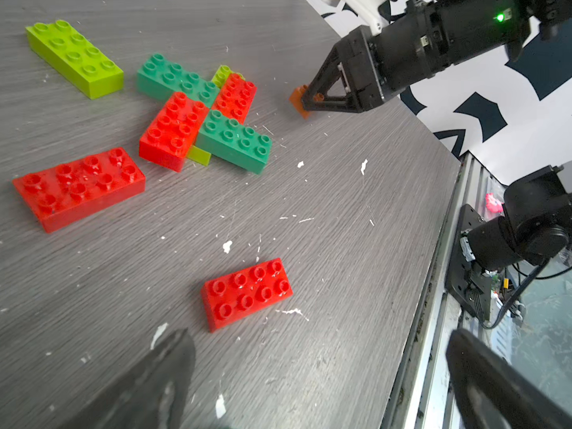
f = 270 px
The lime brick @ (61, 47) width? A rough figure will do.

4 cm

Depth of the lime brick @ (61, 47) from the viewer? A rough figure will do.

22 cm

